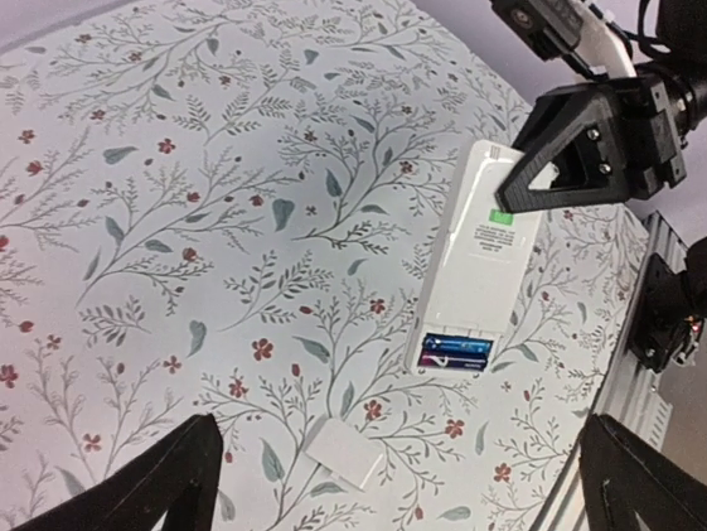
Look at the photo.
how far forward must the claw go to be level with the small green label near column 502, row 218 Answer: 5.6in.
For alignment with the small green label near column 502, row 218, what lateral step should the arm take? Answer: Right by 2.1in.
